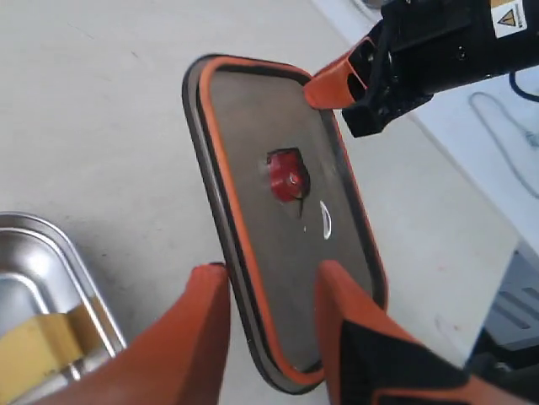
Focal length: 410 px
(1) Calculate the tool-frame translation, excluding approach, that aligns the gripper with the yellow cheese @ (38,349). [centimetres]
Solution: 12.8 centimeters to the left and 9.5 centimeters down.
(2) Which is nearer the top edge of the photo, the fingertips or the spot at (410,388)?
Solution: The fingertips.
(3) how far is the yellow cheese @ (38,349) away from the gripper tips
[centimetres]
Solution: 18.0 centimeters.
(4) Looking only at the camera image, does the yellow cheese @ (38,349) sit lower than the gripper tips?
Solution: Yes.
